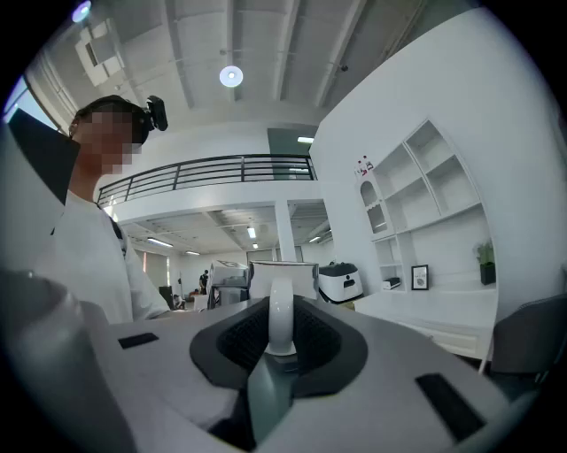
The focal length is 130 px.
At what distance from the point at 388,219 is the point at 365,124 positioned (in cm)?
121.6

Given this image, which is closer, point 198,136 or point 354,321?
point 354,321

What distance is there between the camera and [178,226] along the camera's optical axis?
137.67 inches

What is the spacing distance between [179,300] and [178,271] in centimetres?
189.6

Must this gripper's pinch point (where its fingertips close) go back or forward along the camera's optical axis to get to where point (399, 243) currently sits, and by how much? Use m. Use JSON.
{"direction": "forward", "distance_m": 0.802}

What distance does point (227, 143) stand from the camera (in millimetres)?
2991

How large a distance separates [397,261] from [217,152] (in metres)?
3.980

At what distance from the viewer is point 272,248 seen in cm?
631.1

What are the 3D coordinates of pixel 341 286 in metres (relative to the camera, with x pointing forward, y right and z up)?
(1.397, 0.662, -0.674)

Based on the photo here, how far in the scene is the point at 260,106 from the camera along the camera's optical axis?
116.85 inches

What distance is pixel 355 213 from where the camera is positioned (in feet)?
5.654

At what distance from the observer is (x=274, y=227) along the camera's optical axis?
173.35 inches

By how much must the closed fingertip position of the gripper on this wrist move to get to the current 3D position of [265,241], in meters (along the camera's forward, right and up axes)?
(5.427, -0.760, -0.552)

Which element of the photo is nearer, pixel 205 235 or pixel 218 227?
pixel 218 227

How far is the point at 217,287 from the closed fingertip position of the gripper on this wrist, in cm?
14.7

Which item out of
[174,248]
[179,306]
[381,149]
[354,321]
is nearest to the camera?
[354,321]

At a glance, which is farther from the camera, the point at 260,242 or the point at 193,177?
the point at 260,242

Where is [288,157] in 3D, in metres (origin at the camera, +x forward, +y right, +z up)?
(3.097, 0.115, 1.726)

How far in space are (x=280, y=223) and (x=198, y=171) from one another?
2316 mm

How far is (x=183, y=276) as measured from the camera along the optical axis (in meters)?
5.651

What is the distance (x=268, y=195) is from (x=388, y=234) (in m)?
2.053

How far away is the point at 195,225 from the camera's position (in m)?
3.509

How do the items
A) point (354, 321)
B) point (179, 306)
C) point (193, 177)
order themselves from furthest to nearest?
1. point (179, 306)
2. point (193, 177)
3. point (354, 321)

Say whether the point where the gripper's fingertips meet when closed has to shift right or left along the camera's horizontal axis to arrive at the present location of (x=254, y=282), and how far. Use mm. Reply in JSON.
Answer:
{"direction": "left", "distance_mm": 20}

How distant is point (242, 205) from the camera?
2.507 metres

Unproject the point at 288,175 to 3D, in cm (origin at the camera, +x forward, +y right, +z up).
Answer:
(297.6, 10.7, 120.1)

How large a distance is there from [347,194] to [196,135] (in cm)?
408.6
